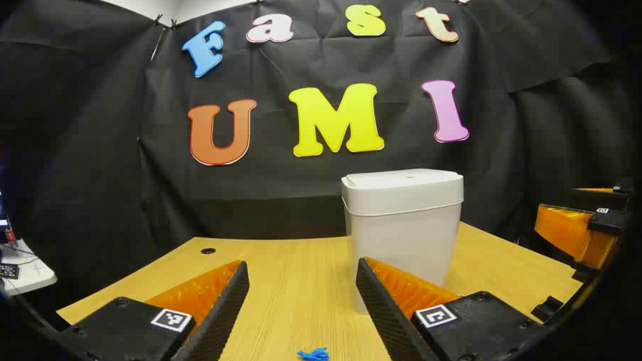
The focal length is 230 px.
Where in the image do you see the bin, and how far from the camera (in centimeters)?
(403, 227), 29.0 centimeters

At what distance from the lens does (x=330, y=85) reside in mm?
825

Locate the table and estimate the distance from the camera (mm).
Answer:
(293, 277), 491 mm

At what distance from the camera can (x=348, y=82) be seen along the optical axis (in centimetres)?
83.1

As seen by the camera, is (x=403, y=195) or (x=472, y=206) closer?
(x=403, y=195)

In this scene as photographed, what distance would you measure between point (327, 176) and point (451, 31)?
41.40 inches

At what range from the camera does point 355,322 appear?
31.4 centimetres

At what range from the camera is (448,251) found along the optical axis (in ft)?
0.983

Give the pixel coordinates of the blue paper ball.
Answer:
(313, 357)

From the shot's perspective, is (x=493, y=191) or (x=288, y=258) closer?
(x=288, y=258)

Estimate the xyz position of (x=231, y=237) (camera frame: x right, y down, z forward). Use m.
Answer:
(-0.345, 0.258, 0.814)

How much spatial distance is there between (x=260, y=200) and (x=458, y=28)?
4.371 ft

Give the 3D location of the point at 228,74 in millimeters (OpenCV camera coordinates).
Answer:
(-379, -502, 803)

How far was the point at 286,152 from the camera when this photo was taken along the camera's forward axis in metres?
0.822

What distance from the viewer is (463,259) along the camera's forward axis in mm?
454

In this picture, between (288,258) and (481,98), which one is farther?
(481,98)

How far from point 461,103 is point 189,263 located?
1189mm

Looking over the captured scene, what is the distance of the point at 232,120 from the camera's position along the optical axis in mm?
807

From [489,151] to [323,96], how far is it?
2.398 feet

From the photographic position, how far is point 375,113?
2.760 feet
